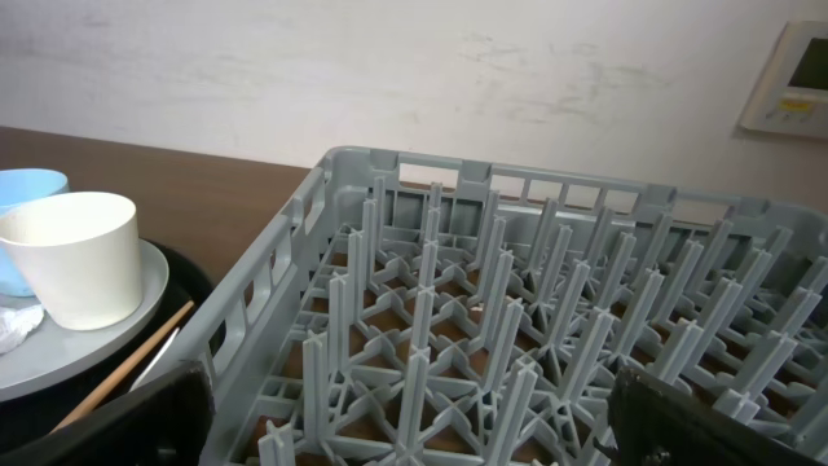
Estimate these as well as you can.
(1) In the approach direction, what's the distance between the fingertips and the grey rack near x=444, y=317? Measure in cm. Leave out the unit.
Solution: 21.8
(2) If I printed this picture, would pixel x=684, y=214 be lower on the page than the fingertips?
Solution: no
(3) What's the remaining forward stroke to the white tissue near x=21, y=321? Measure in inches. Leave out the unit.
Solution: 7.2
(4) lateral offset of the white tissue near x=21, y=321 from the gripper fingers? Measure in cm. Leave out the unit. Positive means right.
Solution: -29.5
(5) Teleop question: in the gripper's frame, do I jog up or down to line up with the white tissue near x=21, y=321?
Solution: down
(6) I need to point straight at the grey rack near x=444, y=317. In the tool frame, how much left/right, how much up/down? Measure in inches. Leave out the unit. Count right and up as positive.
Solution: 1.1, -5.5
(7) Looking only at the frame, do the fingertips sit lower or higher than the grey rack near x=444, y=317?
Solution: lower
